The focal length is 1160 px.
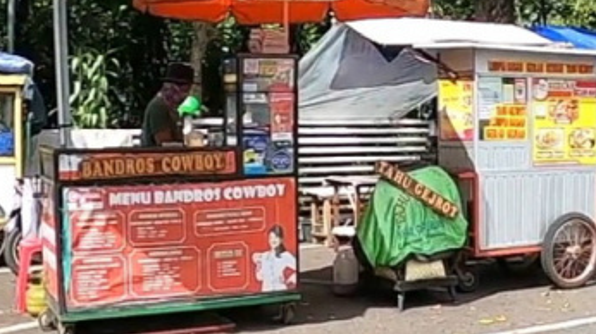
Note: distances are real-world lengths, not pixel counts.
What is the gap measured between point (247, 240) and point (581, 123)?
10.9 ft

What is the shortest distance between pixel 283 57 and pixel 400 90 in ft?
21.4

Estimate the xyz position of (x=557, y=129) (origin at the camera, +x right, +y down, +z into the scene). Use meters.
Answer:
(2.16, -0.31, 9.53)

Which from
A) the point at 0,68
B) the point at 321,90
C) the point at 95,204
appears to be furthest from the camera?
the point at 321,90

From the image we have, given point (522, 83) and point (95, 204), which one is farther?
point (522, 83)

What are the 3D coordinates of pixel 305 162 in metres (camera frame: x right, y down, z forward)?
(0.09, -0.05, 13.49)

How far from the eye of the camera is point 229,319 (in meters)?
8.32

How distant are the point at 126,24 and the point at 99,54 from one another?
105 centimetres

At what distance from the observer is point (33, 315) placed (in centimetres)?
856

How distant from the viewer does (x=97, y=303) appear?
24.9ft

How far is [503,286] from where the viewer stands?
9.82 m

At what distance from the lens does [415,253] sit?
8676 millimetres

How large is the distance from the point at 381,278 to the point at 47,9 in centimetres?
815

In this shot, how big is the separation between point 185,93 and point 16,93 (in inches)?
98.9

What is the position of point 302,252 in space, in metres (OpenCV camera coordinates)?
(0.05, 0.89, 12.11)

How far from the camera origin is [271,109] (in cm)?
820

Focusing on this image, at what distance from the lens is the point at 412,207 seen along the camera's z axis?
8.68 m

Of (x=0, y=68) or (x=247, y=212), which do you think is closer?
(x=247, y=212)

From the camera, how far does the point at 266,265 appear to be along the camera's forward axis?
26.5 feet

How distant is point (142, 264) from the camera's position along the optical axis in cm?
773

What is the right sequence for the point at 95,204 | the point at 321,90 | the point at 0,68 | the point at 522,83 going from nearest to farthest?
the point at 95,204, the point at 522,83, the point at 0,68, the point at 321,90

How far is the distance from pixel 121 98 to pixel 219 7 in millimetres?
6919

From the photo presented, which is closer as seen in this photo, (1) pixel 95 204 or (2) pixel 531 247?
(1) pixel 95 204
